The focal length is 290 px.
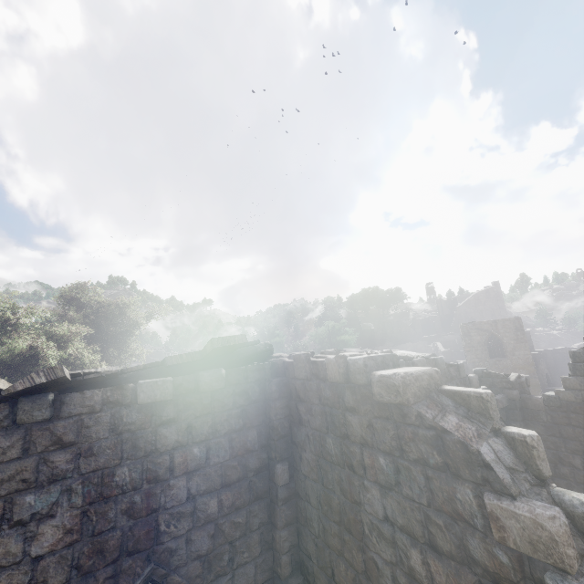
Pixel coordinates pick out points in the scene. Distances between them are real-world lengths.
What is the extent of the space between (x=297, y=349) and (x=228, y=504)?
63.4 meters

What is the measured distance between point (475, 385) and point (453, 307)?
76376 millimetres

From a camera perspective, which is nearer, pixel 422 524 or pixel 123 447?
pixel 422 524

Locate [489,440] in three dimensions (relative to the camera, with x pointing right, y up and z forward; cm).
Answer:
(192, -144, 283)

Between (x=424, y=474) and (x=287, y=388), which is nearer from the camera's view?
(x=424, y=474)

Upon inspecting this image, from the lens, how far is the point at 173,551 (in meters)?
4.55

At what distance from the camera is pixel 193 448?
502cm

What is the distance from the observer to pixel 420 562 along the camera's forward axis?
3227 millimetres

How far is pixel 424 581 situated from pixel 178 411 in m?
4.04

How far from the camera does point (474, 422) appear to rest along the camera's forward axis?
3.04 meters

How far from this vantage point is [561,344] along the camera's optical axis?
206 ft

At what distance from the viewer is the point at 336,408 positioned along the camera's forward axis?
4.56 metres

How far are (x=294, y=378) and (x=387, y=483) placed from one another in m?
2.44

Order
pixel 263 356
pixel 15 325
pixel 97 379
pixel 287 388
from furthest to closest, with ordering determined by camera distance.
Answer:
pixel 15 325
pixel 263 356
pixel 287 388
pixel 97 379

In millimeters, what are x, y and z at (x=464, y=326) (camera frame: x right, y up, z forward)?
(20449, -4047, 34531)

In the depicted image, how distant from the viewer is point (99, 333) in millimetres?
26219

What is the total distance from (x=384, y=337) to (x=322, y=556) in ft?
247

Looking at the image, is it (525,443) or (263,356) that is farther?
(263,356)

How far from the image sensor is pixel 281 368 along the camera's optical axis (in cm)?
607

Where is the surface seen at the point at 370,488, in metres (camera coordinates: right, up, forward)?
(1.04, -2.63, 3.90)

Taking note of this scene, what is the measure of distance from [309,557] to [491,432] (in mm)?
4036

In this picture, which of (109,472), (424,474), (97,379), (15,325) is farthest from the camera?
(15,325)

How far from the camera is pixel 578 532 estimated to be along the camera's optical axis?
2.45 m
